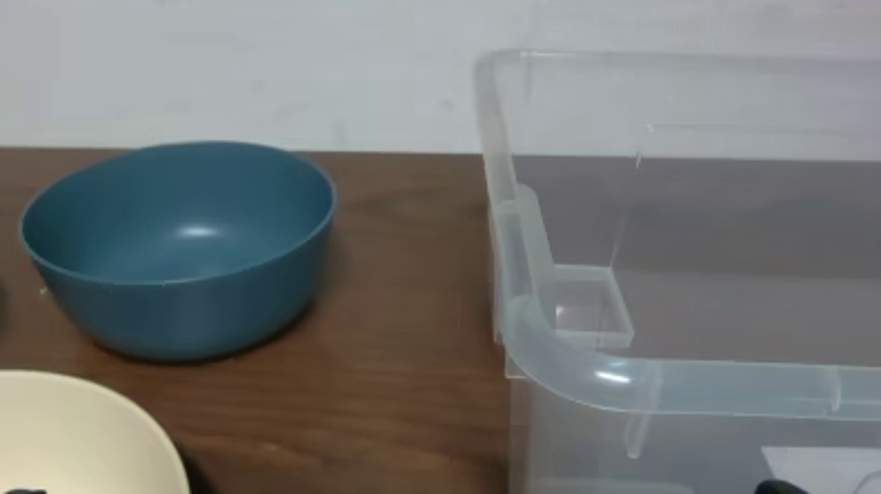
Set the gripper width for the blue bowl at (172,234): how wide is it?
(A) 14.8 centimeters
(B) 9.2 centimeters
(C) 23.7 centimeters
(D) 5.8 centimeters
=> A
